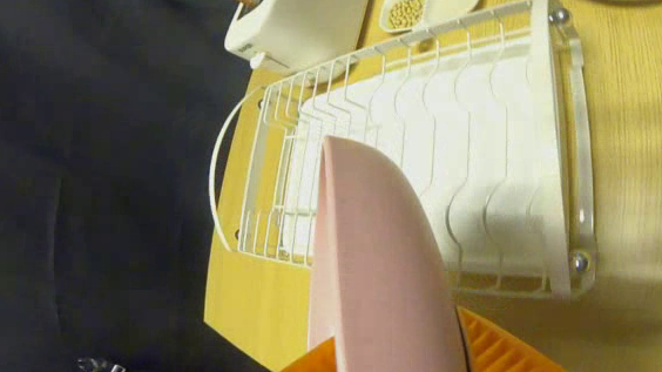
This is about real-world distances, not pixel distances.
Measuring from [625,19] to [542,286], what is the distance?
11.95 inches

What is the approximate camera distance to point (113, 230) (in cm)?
88.6

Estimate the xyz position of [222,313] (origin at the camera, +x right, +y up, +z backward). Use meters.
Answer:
(-0.211, -0.266, -0.657)

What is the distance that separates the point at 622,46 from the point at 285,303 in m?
0.540

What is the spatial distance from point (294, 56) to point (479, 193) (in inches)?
12.54

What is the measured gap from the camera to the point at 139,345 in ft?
3.007

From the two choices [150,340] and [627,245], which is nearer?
[627,245]

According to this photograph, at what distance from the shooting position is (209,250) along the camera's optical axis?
107.9 centimetres

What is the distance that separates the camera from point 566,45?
28.8 centimetres

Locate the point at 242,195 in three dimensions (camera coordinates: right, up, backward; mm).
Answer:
(-165, -21, -698)

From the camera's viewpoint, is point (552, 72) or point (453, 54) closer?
point (552, 72)

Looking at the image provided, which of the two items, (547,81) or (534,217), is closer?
(547,81)

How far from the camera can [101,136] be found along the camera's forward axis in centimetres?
84.4

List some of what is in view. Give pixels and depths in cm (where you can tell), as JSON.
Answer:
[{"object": "white toaster", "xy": [298, 4], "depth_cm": 45.2}, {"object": "white wire dish rack", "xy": [481, 136]}, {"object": "pink plate", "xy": [389, 312]}]

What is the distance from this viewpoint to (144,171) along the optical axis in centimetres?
93.4

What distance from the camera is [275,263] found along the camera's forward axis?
0.564 m

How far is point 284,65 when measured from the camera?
0.508 metres

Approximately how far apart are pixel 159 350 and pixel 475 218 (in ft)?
3.437
